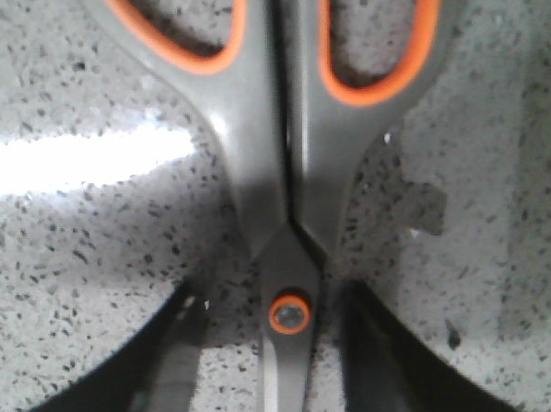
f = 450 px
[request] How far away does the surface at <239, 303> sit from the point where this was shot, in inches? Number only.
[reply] 4.8
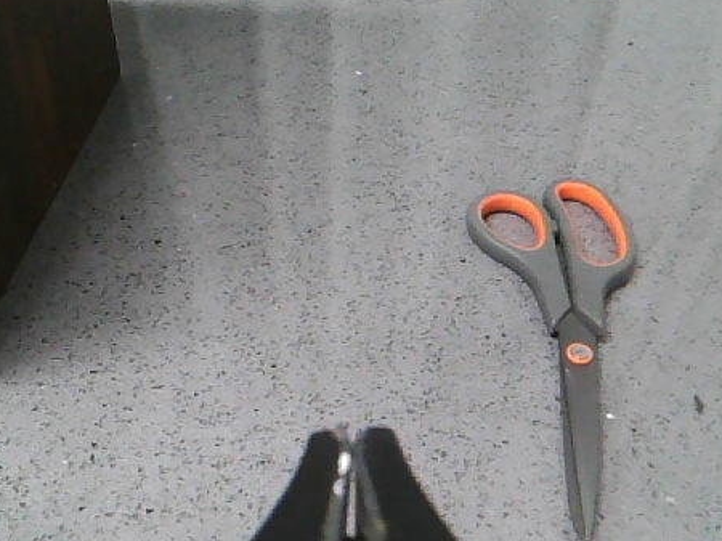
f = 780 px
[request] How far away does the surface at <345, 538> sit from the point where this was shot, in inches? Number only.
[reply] 3.8
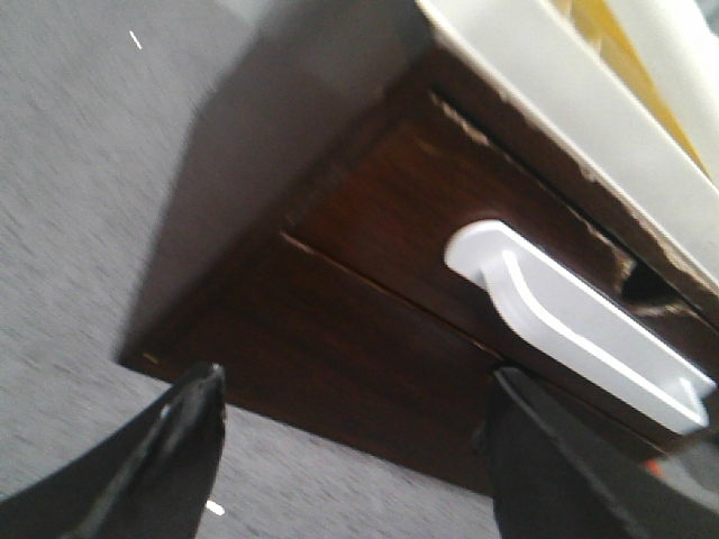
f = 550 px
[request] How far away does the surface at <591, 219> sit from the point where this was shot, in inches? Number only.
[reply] 9.1
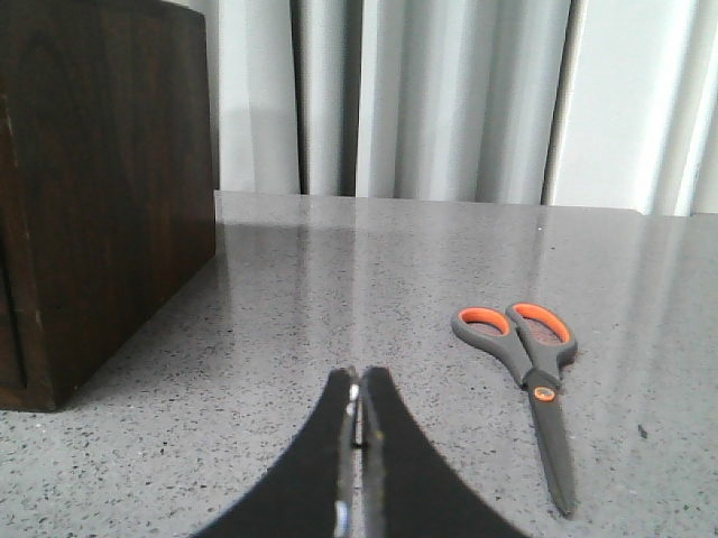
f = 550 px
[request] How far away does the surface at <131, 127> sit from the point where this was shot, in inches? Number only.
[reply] 13.1
